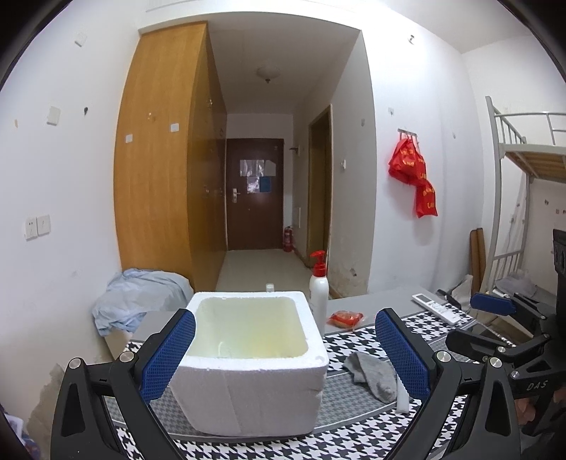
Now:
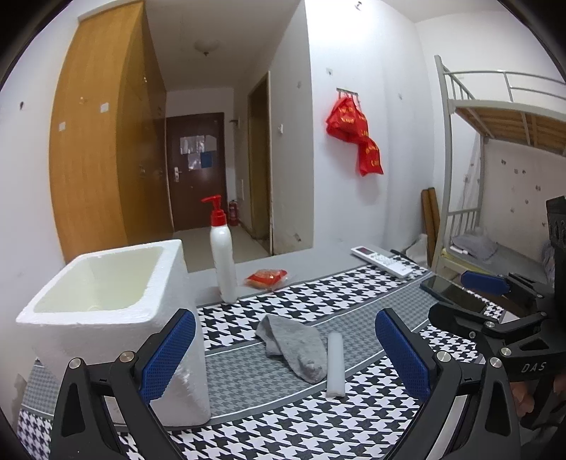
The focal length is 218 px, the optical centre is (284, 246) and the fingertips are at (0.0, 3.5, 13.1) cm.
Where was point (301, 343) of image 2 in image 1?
[379, 374]
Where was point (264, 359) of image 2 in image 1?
[351, 385]
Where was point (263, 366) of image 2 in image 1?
[350, 390]
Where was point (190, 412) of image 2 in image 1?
[306, 424]
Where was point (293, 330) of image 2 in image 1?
[374, 364]
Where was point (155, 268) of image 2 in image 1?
[302, 322]
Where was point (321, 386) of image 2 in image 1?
[392, 405]
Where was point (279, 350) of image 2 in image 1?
[364, 379]
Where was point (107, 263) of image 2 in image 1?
[232, 306]
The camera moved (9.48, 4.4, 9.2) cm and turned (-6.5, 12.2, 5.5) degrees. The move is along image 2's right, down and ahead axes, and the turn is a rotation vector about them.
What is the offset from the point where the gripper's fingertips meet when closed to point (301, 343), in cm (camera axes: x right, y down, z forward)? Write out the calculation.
Match in image 1: (379, 374)
Lens distortion: too large to triangulate
Depth by eye ~ 28.4 cm
Right of the camera ~ 2.4 cm
Down from the camera ~ 13.6 cm
Offset = (right, down, depth) - fingertips = (2.4, 13.6, 28.4) - (0.0, 3.5, 13.1) = (2.4, 10.1, 15.3) cm
Between the fingers? no
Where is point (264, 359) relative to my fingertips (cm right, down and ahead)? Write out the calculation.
Match in image 1: (351, 385)
Lens distortion: too large to triangulate
Depth by eye ~ 27.3 cm
Right of the camera ~ -2.8 cm
Down from the camera ~ 15.7 cm
Offset = (right, down, depth) - fingertips = (-2.8, 15.7, 27.3) - (0.0, 3.5, 13.1) = (-2.8, 12.2, 14.2) cm
Between the fingers? no
